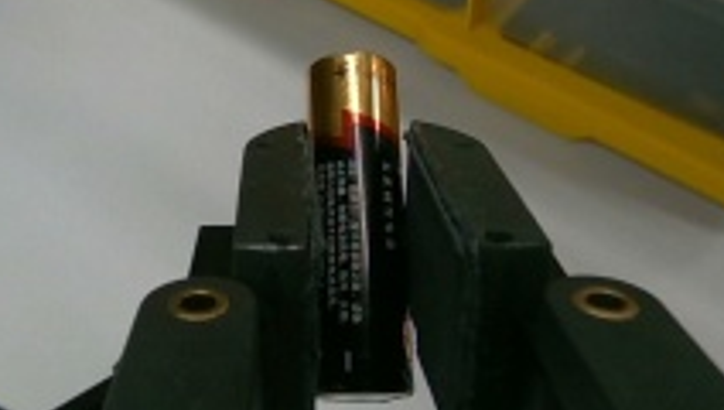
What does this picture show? A dark two-jawed gripper has a black and copper-coloured battery between its jaws, above a pale surface with part of a yellow-edged object in the background.
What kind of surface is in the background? A plain, pale grey or white surface
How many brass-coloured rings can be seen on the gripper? There are two brass-coloured rings.
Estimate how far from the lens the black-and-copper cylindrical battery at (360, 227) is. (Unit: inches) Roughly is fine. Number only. 4
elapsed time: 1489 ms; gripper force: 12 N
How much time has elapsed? The elapsed time is 1489 ms.
